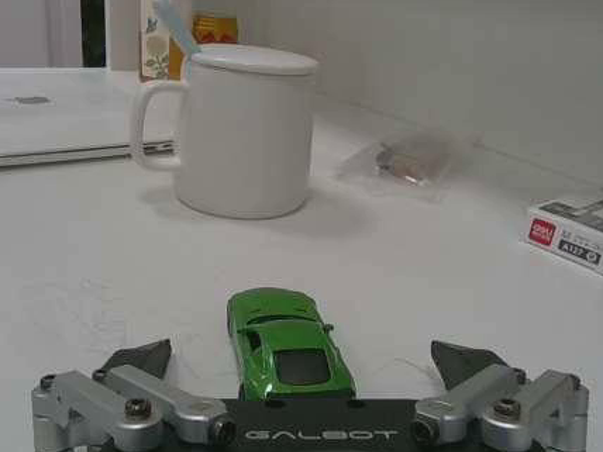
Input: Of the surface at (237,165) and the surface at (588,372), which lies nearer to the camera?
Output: the surface at (588,372)
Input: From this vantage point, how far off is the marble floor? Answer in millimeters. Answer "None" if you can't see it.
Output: None
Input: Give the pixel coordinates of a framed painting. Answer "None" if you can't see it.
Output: None
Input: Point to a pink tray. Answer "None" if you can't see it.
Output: None
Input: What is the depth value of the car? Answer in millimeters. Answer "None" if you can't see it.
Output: 198 millimetres
